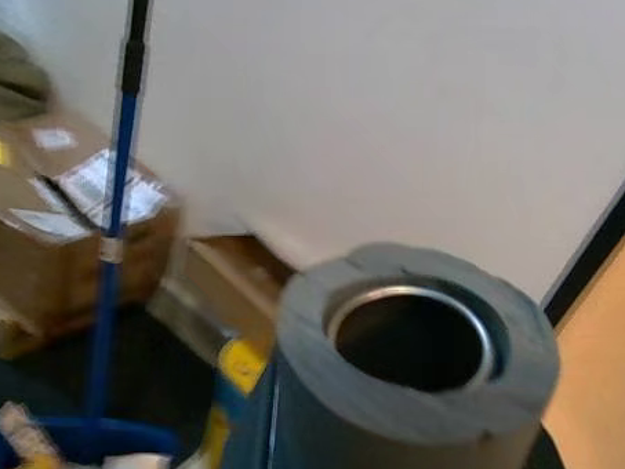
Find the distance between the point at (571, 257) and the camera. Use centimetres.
Looks like 73.0 cm.
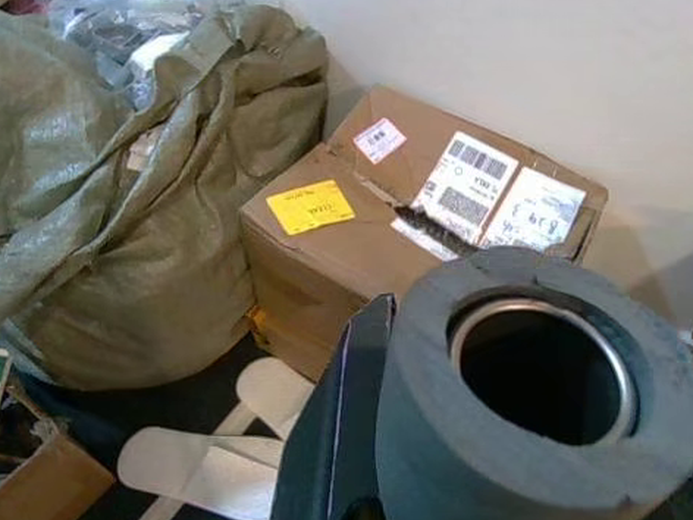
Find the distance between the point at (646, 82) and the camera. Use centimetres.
Looks like 62.2 cm.
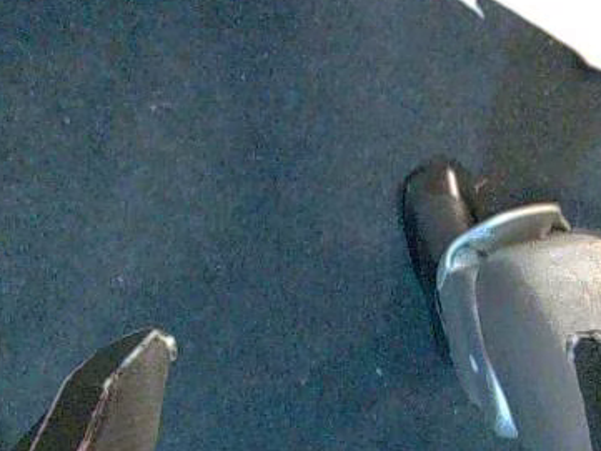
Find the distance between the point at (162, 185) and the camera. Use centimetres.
Looks like 63.5 cm.
